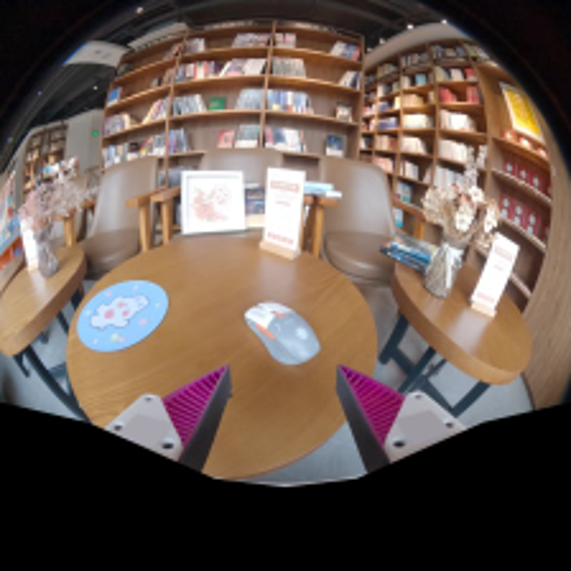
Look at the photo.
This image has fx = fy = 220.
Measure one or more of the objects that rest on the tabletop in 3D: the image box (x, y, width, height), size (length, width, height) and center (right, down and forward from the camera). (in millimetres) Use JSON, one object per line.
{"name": "gray computer mouse", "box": [245, 303, 76, 62], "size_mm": [115, 55, 37], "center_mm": [-8, 68, 316]}

